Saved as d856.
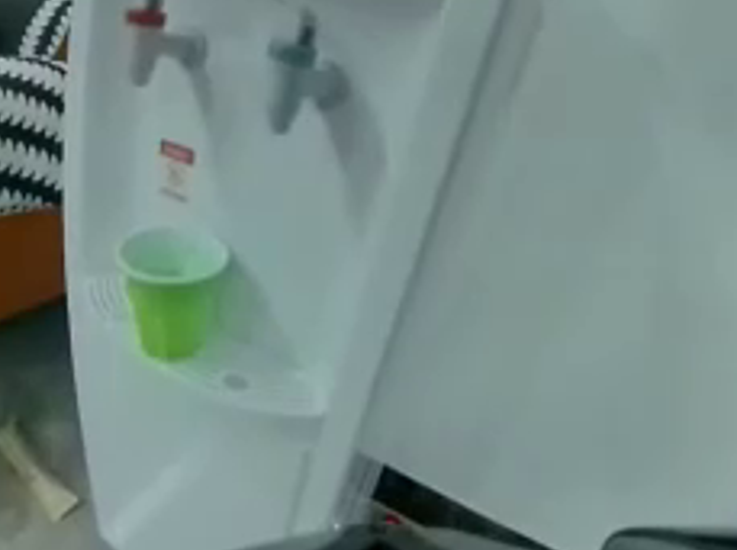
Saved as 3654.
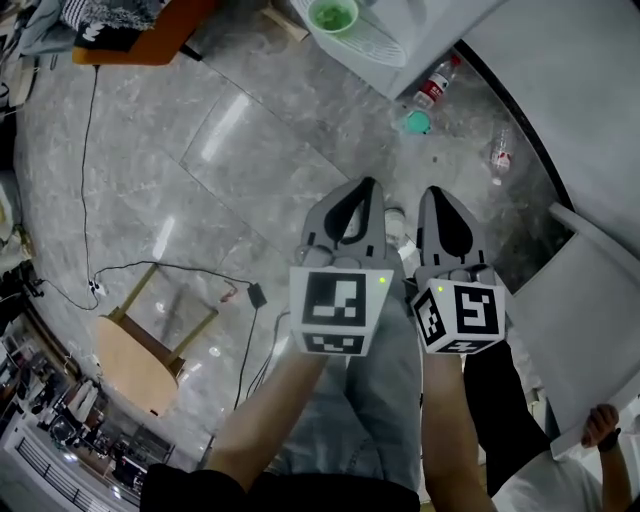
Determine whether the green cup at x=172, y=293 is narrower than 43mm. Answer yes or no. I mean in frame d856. No.
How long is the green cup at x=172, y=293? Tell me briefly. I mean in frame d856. 97mm or so.
